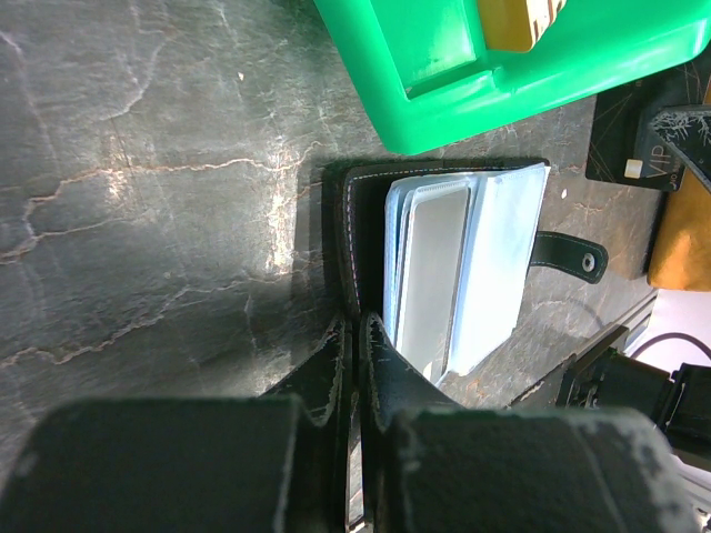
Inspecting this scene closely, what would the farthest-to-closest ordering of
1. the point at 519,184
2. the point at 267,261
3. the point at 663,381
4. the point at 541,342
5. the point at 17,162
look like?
the point at 663,381 → the point at 541,342 → the point at 519,184 → the point at 267,261 → the point at 17,162

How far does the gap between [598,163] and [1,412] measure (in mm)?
317

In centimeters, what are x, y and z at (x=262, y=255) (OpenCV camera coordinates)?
(-2.8, -0.3, 12.1)

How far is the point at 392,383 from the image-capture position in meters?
0.09

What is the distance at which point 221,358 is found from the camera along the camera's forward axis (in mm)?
121

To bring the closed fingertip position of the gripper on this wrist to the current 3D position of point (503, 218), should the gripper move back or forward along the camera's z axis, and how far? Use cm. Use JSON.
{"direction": "forward", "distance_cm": 4.9}

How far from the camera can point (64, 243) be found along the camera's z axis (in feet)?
0.28

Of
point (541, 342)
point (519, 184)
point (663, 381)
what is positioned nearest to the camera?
point (519, 184)

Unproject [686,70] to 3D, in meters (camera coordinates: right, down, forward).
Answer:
(0.181, -0.110, 0.240)

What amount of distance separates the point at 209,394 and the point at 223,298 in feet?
0.09

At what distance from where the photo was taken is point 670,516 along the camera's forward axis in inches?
1.12

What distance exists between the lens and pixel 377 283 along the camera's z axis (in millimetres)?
151

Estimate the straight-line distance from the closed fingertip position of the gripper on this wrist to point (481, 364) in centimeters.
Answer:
13.4

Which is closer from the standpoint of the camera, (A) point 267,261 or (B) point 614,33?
(B) point 614,33

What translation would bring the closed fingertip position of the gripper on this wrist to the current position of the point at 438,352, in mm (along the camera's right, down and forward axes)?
(35, 17, 39)

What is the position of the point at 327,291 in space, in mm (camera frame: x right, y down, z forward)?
(-12, 8, 144)

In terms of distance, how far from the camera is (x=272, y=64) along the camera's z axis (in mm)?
107

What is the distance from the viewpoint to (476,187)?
0.18 m

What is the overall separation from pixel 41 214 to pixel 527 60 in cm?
10.2

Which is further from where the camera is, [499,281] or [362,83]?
[499,281]

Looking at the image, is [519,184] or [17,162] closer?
[17,162]

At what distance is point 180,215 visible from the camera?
0.10m

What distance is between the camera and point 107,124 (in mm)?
85

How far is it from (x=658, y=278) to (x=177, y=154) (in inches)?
23.80

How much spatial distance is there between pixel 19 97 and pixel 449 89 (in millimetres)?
81

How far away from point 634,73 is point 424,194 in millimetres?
68

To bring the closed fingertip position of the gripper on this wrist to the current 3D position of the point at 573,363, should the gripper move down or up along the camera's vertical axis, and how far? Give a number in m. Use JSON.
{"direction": "down", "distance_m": 0.072}
